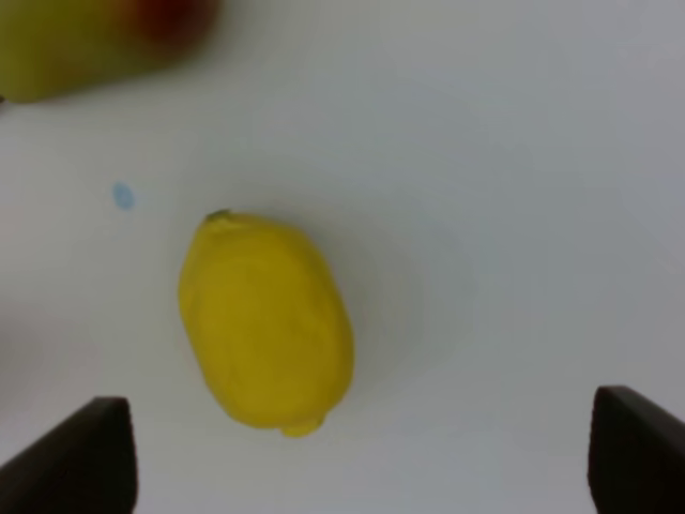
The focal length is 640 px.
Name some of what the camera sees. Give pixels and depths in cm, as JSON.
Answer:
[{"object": "yellow lemon", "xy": [265, 322], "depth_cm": 22.6}]

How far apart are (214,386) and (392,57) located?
0.168m

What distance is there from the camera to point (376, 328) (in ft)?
0.953

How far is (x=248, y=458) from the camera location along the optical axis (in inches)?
10.97

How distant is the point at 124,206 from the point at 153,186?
0.014 m

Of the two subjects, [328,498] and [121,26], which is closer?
[121,26]

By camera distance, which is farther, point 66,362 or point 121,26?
point 66,362

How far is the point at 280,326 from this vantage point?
0.744 feet

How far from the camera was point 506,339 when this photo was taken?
0.300 m

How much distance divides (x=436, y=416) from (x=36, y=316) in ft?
0.578

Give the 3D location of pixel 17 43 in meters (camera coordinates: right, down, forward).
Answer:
(-0.115, -0.078, 0.232)

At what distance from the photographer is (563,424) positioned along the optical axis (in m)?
0.303

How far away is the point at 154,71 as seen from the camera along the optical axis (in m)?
0.279

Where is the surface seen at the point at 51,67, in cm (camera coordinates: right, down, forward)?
(-10.6, -7.1, 23.8)

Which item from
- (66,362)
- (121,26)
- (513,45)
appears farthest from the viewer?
(513,45)

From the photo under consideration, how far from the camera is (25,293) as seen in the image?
26.7cm

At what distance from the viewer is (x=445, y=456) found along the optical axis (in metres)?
0.293

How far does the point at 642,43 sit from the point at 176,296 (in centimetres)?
25.4
